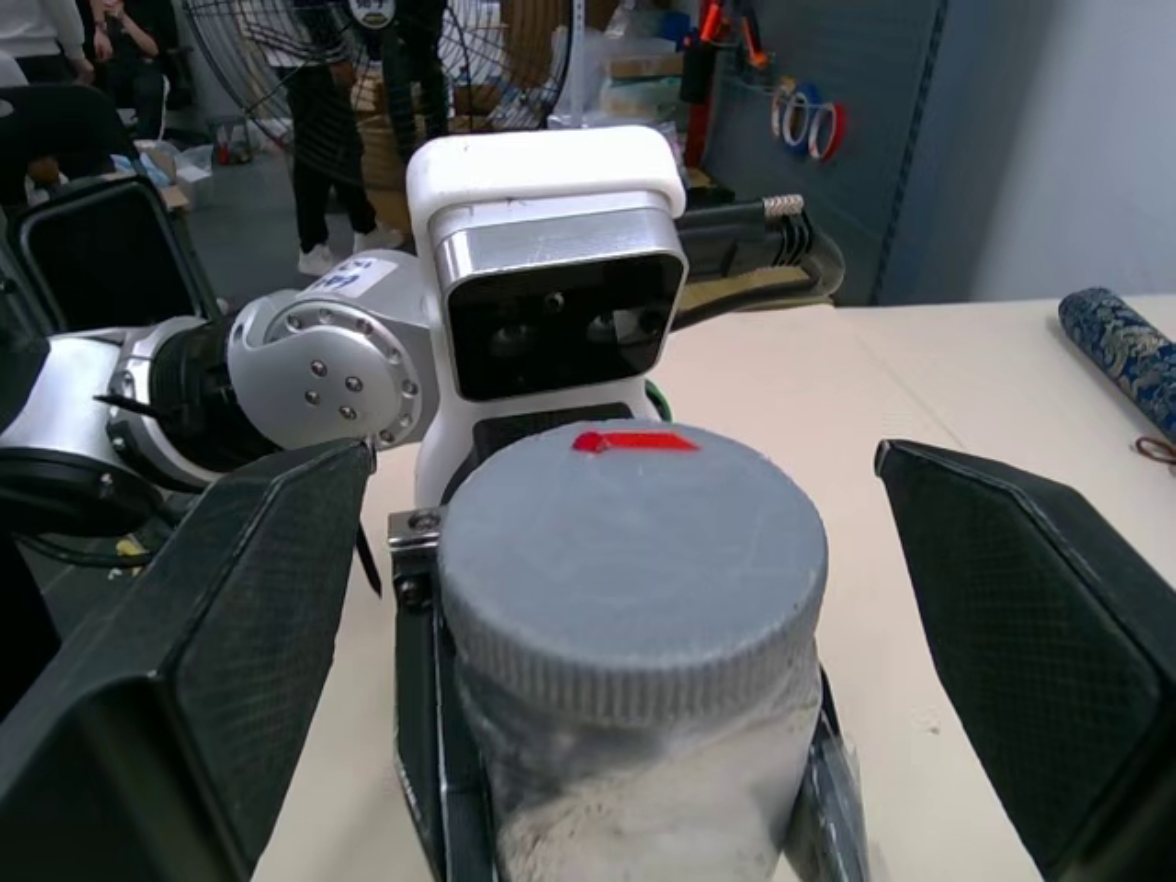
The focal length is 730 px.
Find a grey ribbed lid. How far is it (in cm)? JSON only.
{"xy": [627, 587], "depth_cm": 7.0}
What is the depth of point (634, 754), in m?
0.069
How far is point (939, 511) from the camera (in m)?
0.085
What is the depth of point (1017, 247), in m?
0.950
